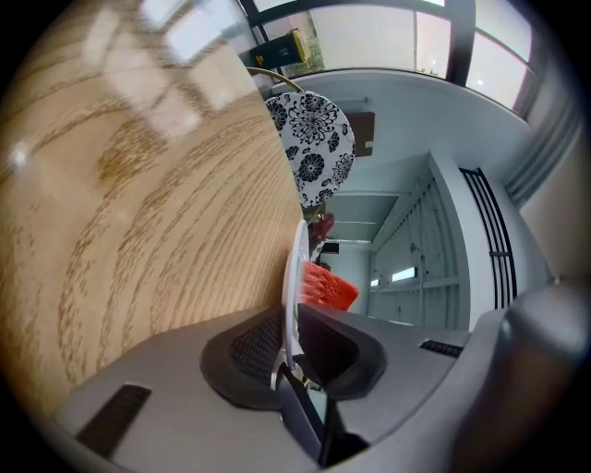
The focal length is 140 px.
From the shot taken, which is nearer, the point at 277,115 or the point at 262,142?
the point at 262,142

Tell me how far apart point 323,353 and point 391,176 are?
2957 mm

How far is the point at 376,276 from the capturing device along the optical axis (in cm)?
392.8

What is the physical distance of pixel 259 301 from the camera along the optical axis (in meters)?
0.091

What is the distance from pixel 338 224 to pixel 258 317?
159.48 inches

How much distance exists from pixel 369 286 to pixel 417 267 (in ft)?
6.547

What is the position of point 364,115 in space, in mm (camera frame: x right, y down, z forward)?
(831, -1425, 1225)

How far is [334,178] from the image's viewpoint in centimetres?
45.9

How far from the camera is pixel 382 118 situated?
1305mm

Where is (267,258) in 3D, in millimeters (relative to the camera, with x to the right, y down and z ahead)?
(-20, 17, 105)

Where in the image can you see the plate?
(296, 277)

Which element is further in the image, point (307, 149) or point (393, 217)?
point (393, 217)

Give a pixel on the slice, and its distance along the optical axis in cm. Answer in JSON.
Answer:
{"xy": [328, 288], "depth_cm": 13.1}

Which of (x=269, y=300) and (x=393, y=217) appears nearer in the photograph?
(x=269, y=300)

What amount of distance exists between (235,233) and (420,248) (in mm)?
3201

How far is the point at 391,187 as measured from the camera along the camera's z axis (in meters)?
2.345

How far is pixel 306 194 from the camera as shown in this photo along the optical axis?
0.486 metres

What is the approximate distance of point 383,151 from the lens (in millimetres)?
1729

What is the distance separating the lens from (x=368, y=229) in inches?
149.30
